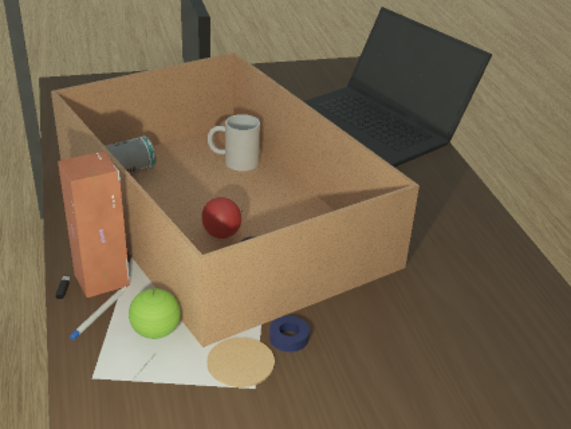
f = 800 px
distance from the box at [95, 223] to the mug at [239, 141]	0.45 m
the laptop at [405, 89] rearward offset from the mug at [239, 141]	0.25 m
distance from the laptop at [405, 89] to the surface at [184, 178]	0.58 m
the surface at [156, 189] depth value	1.57 m
